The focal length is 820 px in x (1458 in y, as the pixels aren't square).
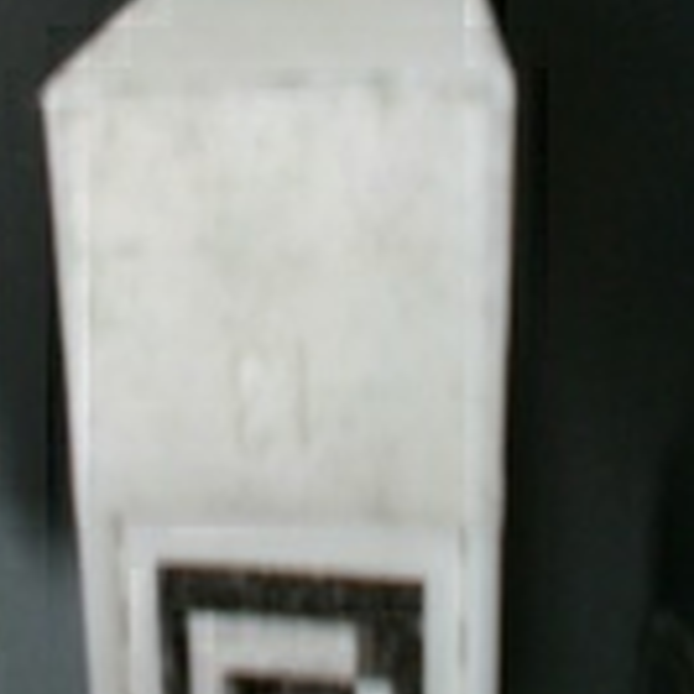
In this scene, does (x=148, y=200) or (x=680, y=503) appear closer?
(x=148, y=200)

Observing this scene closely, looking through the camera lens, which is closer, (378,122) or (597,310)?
(378,122)

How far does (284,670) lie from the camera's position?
6.1 centimetres

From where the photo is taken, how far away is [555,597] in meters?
0.092

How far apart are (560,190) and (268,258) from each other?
38 millimetres

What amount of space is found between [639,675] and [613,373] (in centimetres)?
2.0

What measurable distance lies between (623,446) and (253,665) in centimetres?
4.4

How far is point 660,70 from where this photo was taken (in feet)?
0.260

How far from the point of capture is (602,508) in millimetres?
89

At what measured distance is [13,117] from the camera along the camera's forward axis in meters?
0.084

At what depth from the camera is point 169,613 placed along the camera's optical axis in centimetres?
6.1

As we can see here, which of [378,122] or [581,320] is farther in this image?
[581,320]

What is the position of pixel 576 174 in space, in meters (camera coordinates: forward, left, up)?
(0.082, -0.022, 0.009)

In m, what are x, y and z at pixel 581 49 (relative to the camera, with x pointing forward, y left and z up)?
(0.079, -0.022, 0.016)

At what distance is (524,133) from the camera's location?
0.267 ft

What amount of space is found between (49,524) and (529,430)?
5.4 centimetres

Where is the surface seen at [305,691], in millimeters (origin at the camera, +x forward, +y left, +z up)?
(61, 3, -14)

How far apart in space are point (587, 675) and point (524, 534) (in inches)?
0.45

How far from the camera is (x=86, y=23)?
0.267 feet

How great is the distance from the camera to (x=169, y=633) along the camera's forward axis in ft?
0.201
